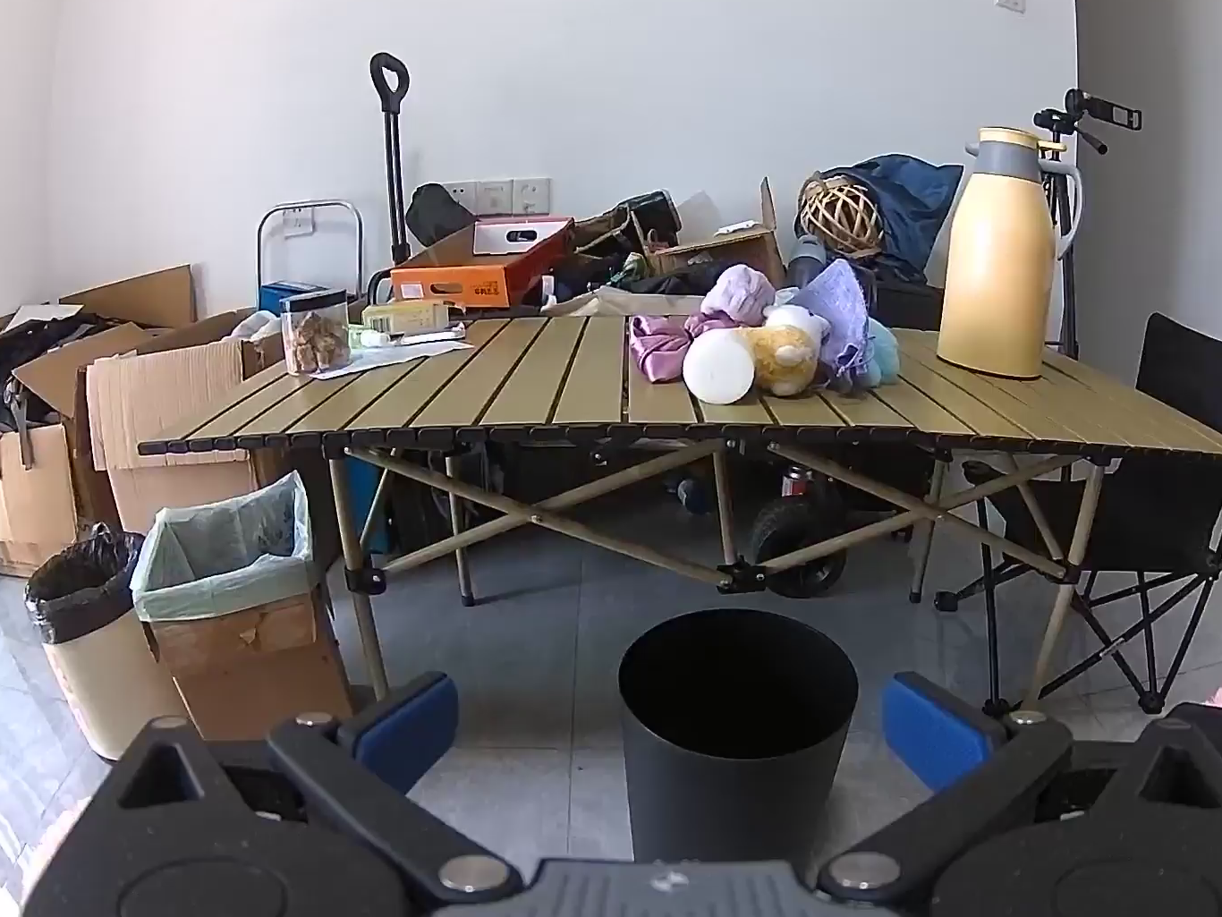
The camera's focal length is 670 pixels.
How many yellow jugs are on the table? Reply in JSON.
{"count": 1}
Please work out how wide the white cylinder at (719, 369) is. Answer in m. No need to be exact. Tell me briefly.
My estimate is 0.06 m.
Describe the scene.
A slatted folding table stands in a room with white walls, holding items such as soft toys, a jar and a tall jug. Cardboard boxes and other clutter are piled behind it and to the left. A black bin sits on the grey tiled floor in front, between the gripper's blue-padded fingers.
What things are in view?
In view are a slatted table, a yellow jug, soft toys, a white ball, a clear jar, cardboard boxes, bins and a black chair.
closer to camera: the yellow thermos jug at (999, 257) or the black folding chair at (1169, 498)? Tell me briefly.
The closer one is the yellow thermos jug.
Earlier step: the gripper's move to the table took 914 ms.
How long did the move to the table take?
The move to the table took 914 ms.
